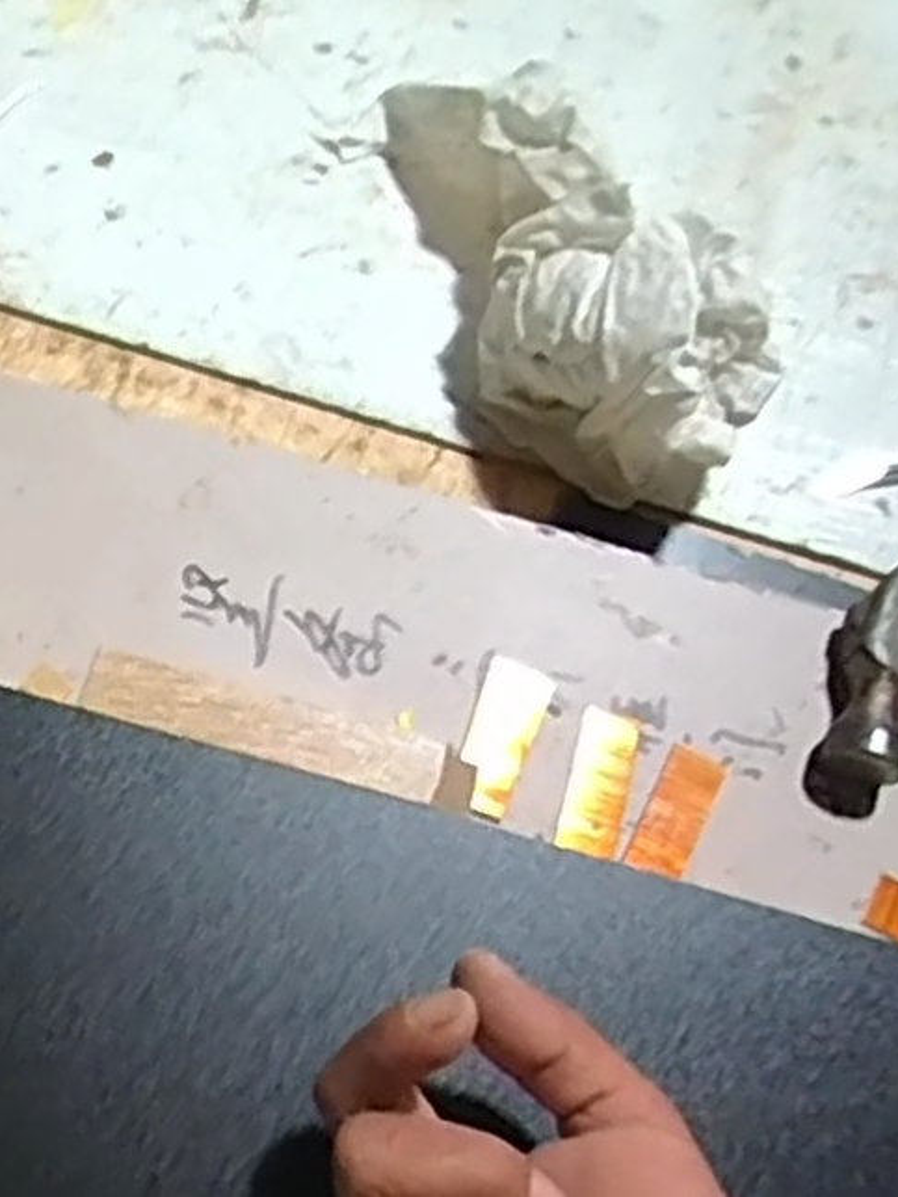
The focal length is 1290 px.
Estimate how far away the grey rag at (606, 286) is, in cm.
47.4
